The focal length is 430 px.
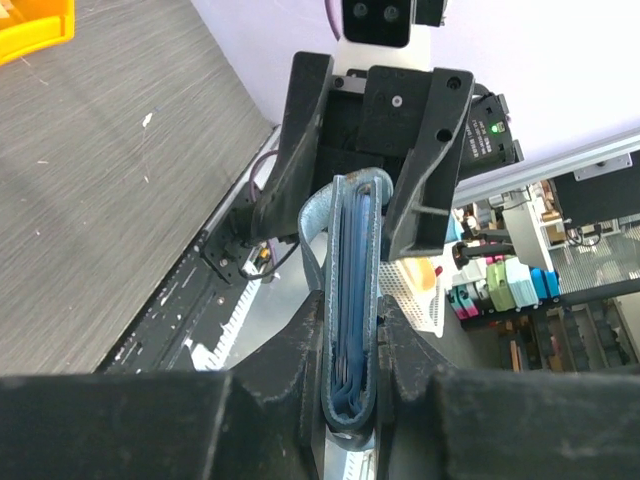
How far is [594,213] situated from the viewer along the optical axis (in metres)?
0.928

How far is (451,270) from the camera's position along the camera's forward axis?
4.833ft

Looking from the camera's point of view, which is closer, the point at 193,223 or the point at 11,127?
the point at 11,127

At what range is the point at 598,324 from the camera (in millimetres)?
4635

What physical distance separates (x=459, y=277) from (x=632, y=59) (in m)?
4.223

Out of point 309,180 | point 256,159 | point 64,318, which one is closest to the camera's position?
point 309,180

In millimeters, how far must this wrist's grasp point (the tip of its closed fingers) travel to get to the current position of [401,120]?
130

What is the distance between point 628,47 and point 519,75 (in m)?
0.172

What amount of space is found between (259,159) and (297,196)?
581 mm

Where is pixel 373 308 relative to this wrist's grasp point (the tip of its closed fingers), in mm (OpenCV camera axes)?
(4, -1, -36)

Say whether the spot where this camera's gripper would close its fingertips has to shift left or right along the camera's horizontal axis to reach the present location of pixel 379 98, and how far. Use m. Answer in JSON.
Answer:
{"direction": "right", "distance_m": 0.024}

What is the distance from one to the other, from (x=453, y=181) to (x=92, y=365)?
0.394 metres

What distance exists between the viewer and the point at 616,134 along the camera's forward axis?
0.753m

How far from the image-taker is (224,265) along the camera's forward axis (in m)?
0.632

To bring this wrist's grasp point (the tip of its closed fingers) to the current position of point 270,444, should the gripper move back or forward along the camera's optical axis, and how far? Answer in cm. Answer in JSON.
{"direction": "back", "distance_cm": 9.5}

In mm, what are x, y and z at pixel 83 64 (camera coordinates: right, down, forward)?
(-279, -208, 533)

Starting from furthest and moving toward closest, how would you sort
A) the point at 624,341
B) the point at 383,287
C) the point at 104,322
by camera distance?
the point at 624,341 > the point at 383,287 > the point at 104,322

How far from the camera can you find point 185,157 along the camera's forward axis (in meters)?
0.641

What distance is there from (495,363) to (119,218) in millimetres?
5819

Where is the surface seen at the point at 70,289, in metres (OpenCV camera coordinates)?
(-0.244, 0.049, 0.443)

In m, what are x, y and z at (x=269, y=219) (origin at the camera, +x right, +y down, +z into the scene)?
(-0.022, -0.009, 0.194)

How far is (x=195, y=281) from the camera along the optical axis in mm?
584

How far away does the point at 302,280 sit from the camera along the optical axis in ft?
2.674

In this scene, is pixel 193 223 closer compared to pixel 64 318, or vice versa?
pixel 64 318

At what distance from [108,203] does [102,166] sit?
45mm

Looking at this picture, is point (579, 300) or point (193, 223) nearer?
point (193, 223)

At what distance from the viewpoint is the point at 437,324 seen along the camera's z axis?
1169 mm
